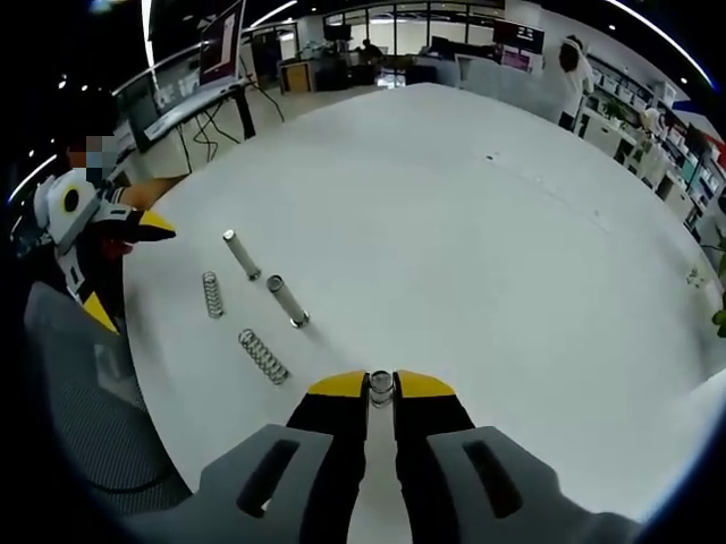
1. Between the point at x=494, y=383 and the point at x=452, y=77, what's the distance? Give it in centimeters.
Roughly 399.3 cm
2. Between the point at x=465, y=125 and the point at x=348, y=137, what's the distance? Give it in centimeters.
Roughly 27.8 cm
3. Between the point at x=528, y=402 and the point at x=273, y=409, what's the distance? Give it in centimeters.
Roughly 19.4 cm
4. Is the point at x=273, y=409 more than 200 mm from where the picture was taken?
No
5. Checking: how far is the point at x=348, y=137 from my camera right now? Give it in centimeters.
Roughly 41.1 cm
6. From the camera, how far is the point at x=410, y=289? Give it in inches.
Roughly 8.1 in
